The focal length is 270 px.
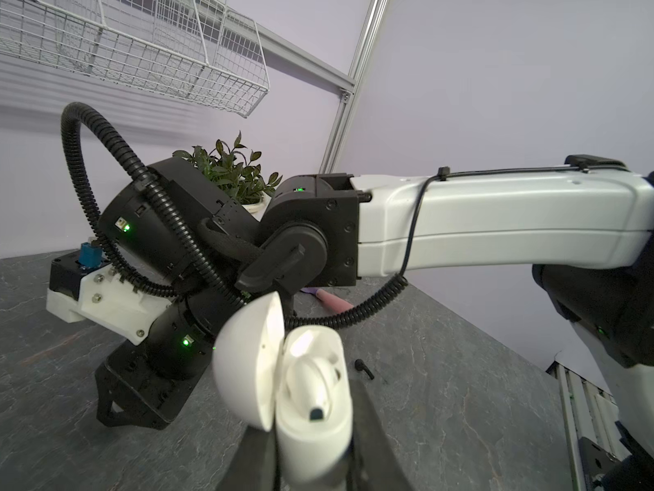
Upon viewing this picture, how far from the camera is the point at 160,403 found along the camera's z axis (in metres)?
0.197

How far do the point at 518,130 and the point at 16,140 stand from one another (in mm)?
893

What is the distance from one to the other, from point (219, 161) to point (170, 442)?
0.359 m

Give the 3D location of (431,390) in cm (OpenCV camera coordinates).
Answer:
(15.8, 20.8, 44.0)

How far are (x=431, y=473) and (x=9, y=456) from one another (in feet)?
1.324

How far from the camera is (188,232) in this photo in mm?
165

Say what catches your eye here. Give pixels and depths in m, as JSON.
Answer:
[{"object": "white charging case", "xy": [313, 424], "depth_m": 0.066}]

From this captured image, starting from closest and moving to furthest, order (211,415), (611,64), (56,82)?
(211,415), (56,82), (611,64)

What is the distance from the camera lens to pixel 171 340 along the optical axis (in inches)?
7.87

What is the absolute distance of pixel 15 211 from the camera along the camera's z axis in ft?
1.196

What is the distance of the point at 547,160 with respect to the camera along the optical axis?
61.6 centimetres

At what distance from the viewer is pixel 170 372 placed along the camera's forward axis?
0.208m

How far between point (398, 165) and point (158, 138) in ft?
1.945

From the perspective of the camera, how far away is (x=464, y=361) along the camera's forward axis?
1.762 ft

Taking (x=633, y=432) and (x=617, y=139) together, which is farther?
(x=617, y=139)

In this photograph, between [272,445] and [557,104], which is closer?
[272,445]

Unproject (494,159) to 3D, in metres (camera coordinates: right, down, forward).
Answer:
(0.386, -0.186, 0.666)

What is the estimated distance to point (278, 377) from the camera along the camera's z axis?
0.243 ft
